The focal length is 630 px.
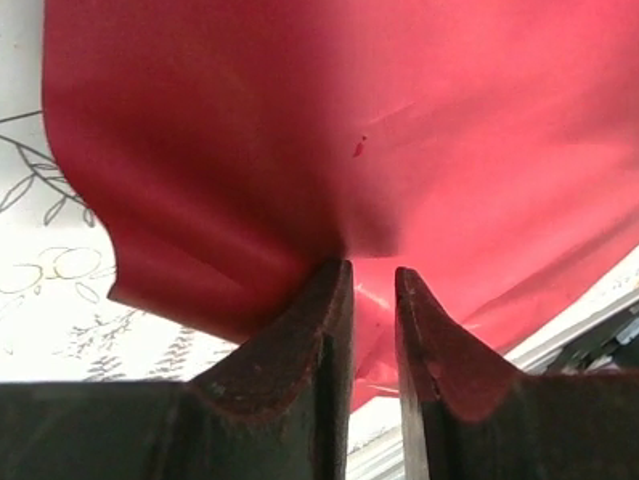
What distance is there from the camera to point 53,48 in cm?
8.9

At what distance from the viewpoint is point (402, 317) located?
110 mm

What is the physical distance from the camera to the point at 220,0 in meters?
0.09

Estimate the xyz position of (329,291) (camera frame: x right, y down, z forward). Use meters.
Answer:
(0.002, 0.010, 0.123)

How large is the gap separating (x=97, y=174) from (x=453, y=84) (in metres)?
0.07

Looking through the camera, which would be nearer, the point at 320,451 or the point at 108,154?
the point at 320,451

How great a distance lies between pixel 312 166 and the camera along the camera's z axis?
0.410 feet

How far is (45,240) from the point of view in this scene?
0.390 feet

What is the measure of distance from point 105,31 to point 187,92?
0.054 feet

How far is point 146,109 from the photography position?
0.10 m

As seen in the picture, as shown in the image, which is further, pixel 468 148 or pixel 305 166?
pixel 468 148

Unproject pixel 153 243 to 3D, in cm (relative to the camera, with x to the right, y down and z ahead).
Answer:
(-3.2, 0.0, 12.5)

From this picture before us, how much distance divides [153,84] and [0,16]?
0.02 meters

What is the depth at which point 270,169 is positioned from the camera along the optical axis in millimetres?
122

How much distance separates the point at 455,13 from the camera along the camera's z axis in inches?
4.51

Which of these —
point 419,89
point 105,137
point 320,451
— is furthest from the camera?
point 419,89

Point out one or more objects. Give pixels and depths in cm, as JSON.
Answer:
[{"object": "paper", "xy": [389, 53], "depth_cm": 11.3}]
